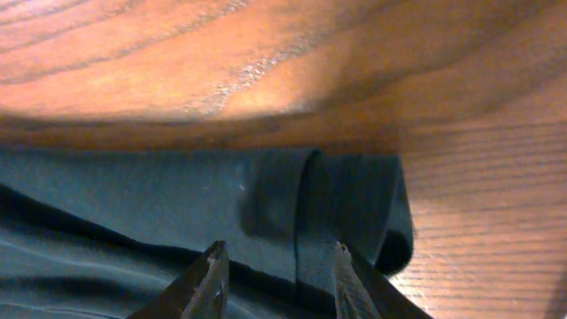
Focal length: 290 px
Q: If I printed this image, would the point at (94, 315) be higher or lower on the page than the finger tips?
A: lower
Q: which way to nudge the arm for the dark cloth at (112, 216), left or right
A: left
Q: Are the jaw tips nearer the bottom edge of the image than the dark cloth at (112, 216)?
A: yes
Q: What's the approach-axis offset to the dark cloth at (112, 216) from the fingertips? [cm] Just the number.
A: 4.8
